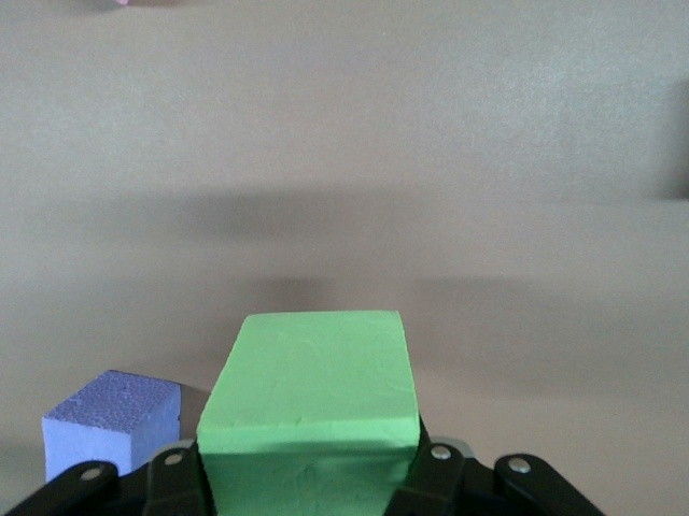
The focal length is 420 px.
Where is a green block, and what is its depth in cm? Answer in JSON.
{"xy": [309, 430], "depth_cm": 10.7}
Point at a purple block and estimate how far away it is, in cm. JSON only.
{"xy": [123, 416], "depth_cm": 25.1}
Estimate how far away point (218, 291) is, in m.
0.278
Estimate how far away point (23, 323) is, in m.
0.305
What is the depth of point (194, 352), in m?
0.291
